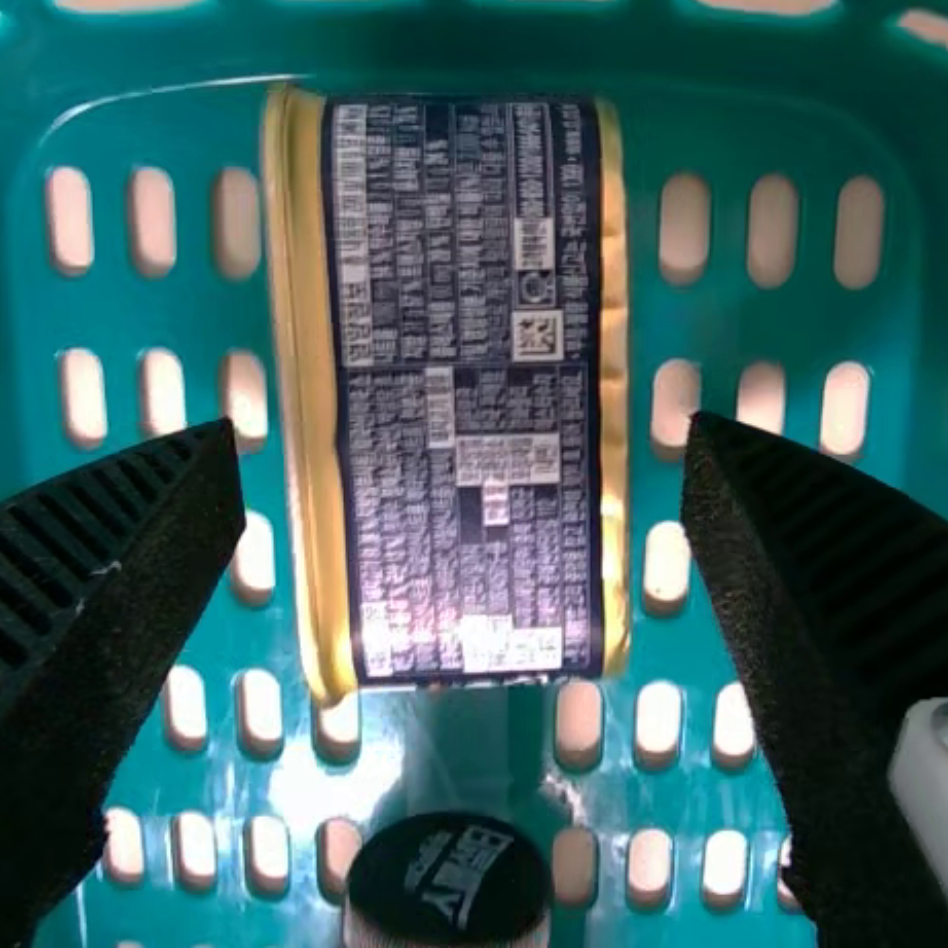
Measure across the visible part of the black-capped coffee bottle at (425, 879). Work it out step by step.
Actual span ≈ 3.9 cm
Opposite edges: (348, 879), (550, 879)
Span in the image = 550 - 348 = 202 px
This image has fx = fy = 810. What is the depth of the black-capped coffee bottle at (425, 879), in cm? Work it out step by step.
Depth = focal length × actual span / span in the image = 810 × 3.9 / 202 = 15.6 cm
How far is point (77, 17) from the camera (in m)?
0.137
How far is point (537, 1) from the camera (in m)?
0.132
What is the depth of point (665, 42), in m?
0.143
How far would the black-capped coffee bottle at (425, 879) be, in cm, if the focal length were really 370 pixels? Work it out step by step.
Depth = focal length × actual span / span in the image = 370 × 3.9 / 202 = 7.1 cm
